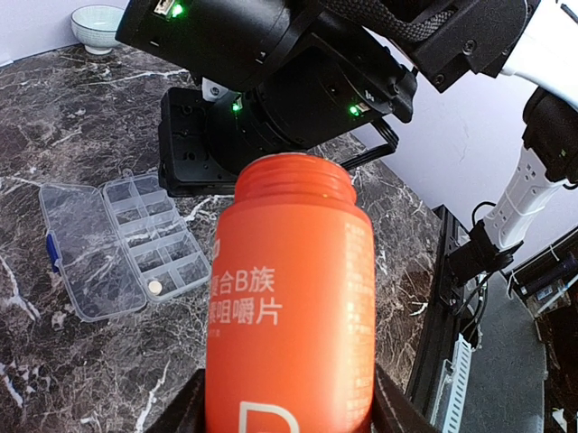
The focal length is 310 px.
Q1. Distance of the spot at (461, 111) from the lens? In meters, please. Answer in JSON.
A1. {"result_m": 0.56}

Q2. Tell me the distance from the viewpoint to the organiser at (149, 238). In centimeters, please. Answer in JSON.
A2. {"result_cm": 28}

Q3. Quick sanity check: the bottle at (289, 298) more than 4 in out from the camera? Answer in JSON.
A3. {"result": false}

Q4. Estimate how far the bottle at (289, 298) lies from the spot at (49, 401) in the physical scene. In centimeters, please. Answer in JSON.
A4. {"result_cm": 23}

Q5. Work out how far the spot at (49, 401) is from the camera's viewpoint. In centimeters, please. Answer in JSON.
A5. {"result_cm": 16}

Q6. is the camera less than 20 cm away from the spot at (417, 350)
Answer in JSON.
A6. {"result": false}

